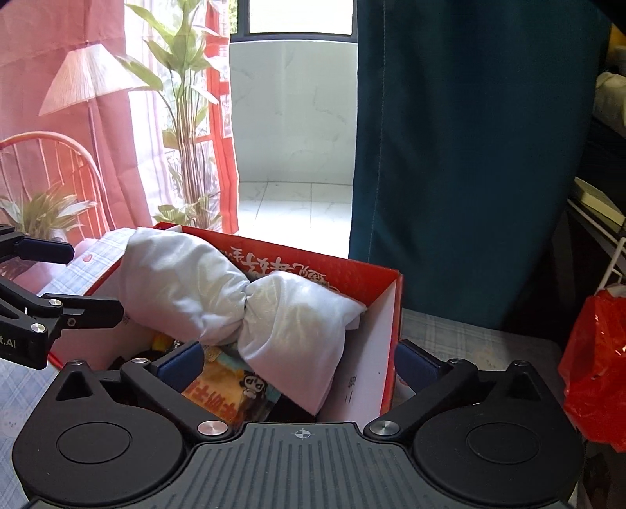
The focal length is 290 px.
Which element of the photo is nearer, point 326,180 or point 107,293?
point 107,293

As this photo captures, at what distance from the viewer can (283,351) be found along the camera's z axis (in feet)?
0.825

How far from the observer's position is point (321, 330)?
9.90 inches

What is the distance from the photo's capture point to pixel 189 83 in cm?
63.5

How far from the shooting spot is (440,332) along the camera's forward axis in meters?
0.400

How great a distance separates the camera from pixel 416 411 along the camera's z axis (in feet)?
0.198

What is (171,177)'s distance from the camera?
727 millimetres

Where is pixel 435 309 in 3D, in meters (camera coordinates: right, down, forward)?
(0.216, 0.057, 0.426)

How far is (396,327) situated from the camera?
236 mm

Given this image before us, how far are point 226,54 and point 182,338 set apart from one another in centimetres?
86.7

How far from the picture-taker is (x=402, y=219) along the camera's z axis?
371mm

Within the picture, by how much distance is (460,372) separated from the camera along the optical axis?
7.7 centimetres

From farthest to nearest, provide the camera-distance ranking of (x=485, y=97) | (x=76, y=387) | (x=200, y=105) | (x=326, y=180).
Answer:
(x=326, y=180)
(x=200, y=105)
(x=485, y=97)
(x=76, y=387)

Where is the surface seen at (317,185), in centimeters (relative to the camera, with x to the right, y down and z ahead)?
(12.5, -61.3, 196.7)

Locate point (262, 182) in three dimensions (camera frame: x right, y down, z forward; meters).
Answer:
(-0.261, -0.656, 2.018)

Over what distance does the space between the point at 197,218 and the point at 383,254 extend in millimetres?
663

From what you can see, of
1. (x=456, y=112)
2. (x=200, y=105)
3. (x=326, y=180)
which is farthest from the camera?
(x=326, y=180)

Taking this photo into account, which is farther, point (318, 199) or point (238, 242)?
point (318, 199)

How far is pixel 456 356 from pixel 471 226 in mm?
181

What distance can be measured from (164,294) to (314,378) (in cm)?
16.5

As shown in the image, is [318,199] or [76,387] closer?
[76,387]

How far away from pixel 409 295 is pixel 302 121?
5.436 ft

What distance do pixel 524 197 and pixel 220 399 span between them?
1.272 feet
